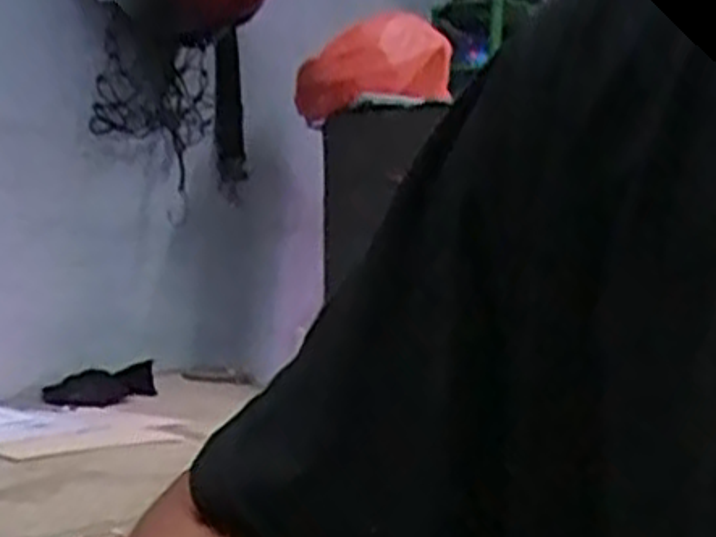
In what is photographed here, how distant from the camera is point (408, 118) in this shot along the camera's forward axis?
158.9cm

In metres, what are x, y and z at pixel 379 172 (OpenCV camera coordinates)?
(0.032, -0.145, 1.580)

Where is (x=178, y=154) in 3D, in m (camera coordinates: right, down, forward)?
(-0.275, -0.175, 1.589)

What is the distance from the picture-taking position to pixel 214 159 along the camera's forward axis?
1664 millimetres

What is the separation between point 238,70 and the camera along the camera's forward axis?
1684 mm

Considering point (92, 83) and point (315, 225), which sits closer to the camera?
point (92, 83)

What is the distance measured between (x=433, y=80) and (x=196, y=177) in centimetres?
40.1

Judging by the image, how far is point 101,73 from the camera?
4.845 feet

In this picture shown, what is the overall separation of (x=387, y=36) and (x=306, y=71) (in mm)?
152

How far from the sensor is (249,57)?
1.643 m

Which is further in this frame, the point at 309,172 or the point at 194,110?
the point at 309,172

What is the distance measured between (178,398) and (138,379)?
0.401ft

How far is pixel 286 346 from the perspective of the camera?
67.46 inches

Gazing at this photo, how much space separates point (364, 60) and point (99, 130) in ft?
1.316

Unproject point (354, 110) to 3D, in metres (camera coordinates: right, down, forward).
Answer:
(-0.005, -0.240, 1.590)

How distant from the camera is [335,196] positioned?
66.03 inches

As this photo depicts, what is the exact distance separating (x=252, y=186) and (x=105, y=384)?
1.350ft

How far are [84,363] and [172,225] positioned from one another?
10.57 inches

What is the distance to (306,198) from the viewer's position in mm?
1764

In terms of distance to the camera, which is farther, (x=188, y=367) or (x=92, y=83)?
(x=188, y=367)

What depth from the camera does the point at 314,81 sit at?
63.77 inches
